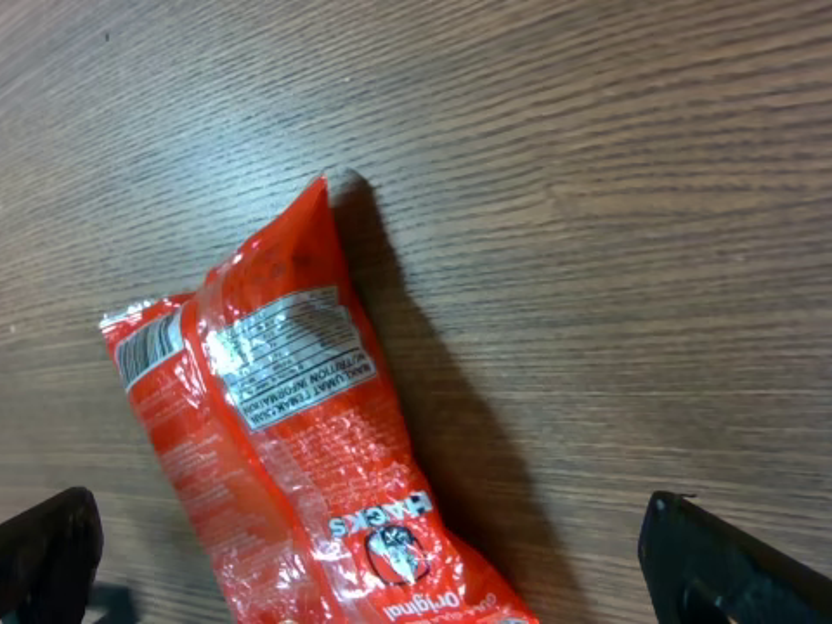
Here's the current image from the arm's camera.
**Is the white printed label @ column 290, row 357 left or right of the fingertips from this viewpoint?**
Left

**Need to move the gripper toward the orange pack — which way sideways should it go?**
Left

